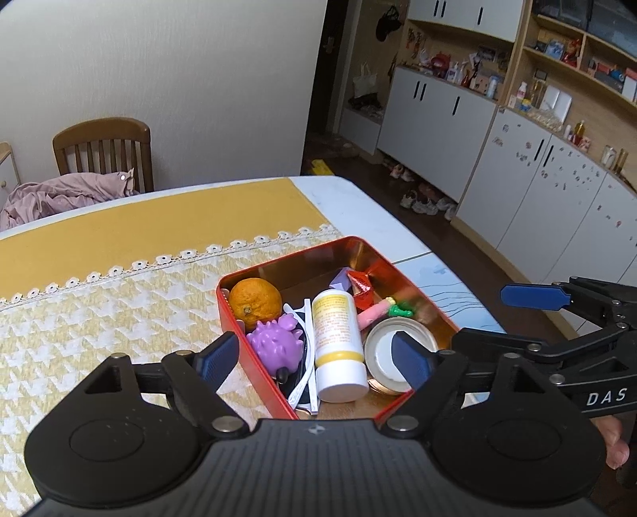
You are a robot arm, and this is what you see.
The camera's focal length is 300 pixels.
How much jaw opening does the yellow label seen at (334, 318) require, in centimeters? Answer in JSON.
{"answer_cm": 3.4}
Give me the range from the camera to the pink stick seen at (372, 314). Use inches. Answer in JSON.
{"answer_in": 11.9}
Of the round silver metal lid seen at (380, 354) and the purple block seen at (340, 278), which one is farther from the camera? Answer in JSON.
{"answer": "purple block"}
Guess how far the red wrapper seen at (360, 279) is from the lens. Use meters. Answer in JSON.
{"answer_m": 0.350}
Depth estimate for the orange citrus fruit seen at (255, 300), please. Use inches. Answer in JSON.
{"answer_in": 10.5}
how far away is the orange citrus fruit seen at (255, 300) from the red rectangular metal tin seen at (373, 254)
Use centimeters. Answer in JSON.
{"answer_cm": 15.3}
